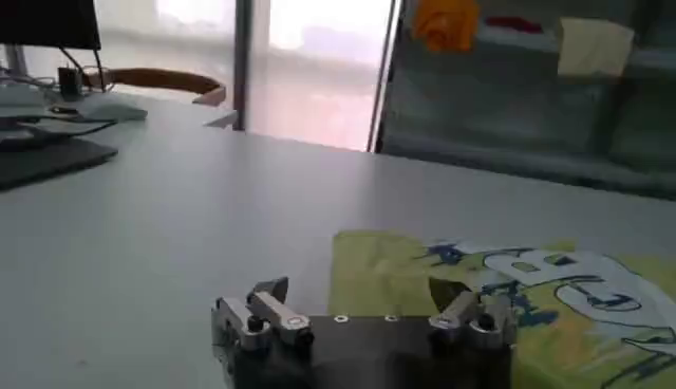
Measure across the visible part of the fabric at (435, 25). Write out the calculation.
Actual size: about 18.2 cm
Opposite edges: (414, 25), (476, 25)
Apparent size = 476 - 414 = 62 px
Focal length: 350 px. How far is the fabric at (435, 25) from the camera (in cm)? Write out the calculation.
Distance from the camera = focal length * actual size / apparent size = 350 * 18.2 / 62 = 102.7 cm
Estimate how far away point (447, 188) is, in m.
0.512
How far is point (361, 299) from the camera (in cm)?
24.4
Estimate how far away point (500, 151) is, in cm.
114.8
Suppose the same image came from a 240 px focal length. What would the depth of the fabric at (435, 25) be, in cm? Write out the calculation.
Distance from the camera = focal length * actual size / apparent size = 240 * 18.2 / 62 = 70.5 cm
